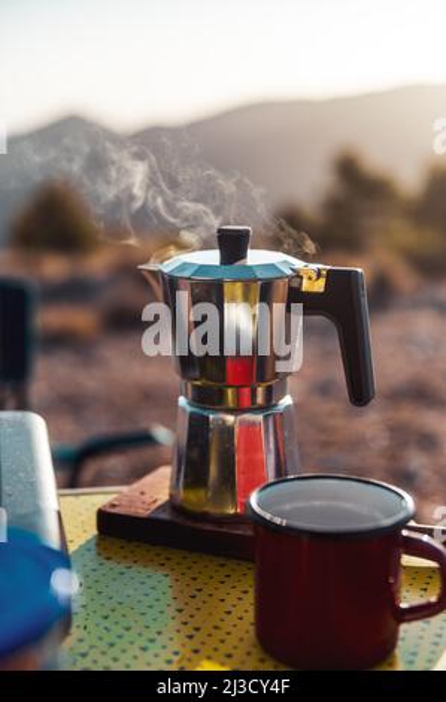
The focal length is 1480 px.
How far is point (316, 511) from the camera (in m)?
0.932
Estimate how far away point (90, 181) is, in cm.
114.8
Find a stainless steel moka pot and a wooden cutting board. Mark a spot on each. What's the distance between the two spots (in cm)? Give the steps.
Stainless steel moka pot: pixel (254, 380), depth ≈ 101.0 cm
Wooden cutting board: pixel (169, 522), depth ≈ 102.6 cm
Difference across the image ≈ 11.4 cm
Depth difference = 102.6 - 101.0 = 1.6 cm
Total distance = √(difference across the image² + depth difference²) = √(11.4² + 1.6²) = 11.5 cm
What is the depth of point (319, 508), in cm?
93.2
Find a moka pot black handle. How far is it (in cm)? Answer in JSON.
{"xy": [346, 324], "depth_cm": 99.9}
